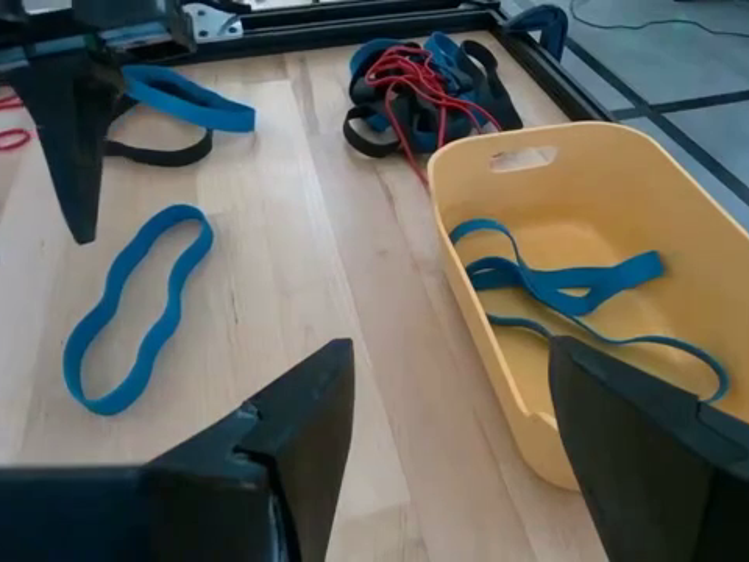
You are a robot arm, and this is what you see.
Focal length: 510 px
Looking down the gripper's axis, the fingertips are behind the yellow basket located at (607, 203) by 0.24 m.
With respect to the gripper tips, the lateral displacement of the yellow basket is 0.13 m to the right.
